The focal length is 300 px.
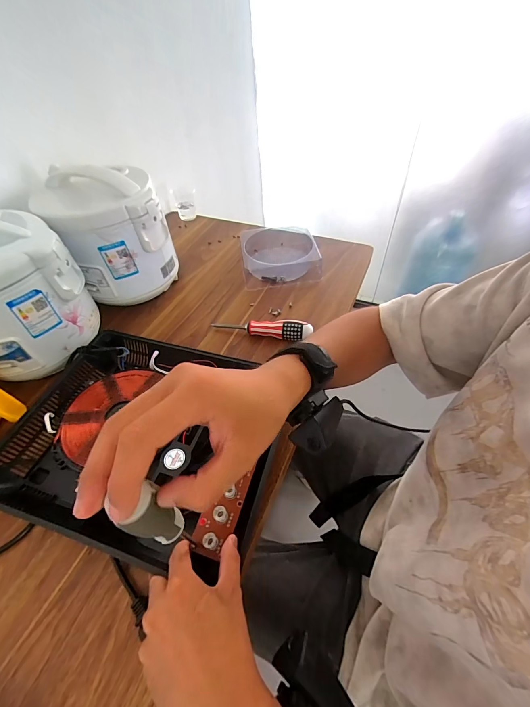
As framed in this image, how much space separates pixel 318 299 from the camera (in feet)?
2.02

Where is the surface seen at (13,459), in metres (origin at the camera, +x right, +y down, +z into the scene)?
(-0.327, 0.137, 0.396)

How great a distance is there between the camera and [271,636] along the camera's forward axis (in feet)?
1.39

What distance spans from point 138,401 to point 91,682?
314 millimetres

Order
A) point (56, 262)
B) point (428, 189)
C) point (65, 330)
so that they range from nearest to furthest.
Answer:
point (56, 262), point (65, 330), point (428, 189)

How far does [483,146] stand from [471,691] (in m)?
1.44

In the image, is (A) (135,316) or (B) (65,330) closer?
(B) (65,330)

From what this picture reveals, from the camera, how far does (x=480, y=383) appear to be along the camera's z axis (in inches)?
10.75

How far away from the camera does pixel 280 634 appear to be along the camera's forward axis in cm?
42.2

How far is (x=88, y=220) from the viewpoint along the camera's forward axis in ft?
1.59

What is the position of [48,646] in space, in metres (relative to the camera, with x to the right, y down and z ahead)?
(-0.214, 0.290, 0.301)

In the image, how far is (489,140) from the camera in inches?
41.38

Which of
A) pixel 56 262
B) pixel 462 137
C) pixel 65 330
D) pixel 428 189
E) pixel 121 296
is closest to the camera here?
pixel 56 262

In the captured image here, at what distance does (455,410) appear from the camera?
303mm

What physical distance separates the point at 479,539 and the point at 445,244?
55.33 inches

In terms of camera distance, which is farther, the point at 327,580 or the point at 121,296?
the point at 121,296

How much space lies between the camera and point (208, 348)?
54.9 centimetres

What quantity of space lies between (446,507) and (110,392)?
0.43m

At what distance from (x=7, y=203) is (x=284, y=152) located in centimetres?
95.5

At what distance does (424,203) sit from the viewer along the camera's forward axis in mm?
1276

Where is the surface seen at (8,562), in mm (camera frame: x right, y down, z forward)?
(-296, 241, 350)

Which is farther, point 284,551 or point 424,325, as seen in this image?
point 284,551

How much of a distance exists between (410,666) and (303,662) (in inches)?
4.92
